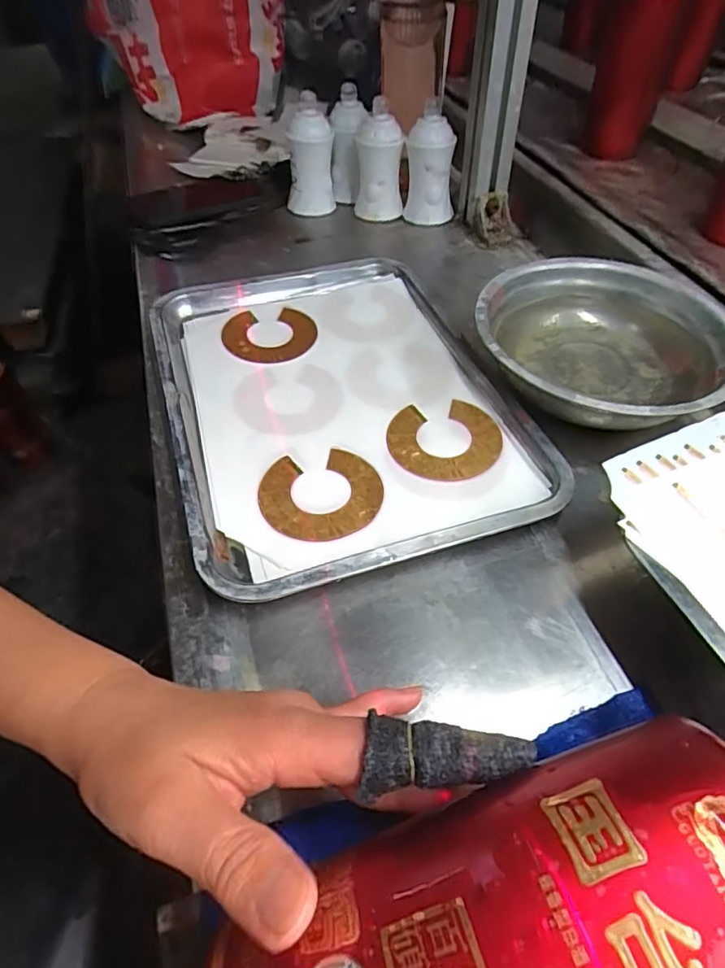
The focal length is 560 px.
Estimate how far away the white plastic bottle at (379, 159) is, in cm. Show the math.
Edges: (380, 95), (378, 222)
True span ≈ 14.9 cm
Apparent span = √((380 − 378)² + (222 − 95)²) = 127 px
Distance from the camera = focal length × true span ÷ apparent span = 560 × 14.9 ÷ 127 = 65.7 cm
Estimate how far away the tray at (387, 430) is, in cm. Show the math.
Edges: (190, 548), (573, 471)
True span ≈ 31.5 cm
Apparent span = √((573 − 190)² + (548 − 471)²) = 391 px
Distance from the camera = focal length × true span ÷ apparent span = 560 × 31.5 ÷ 391 = 45.1 cm
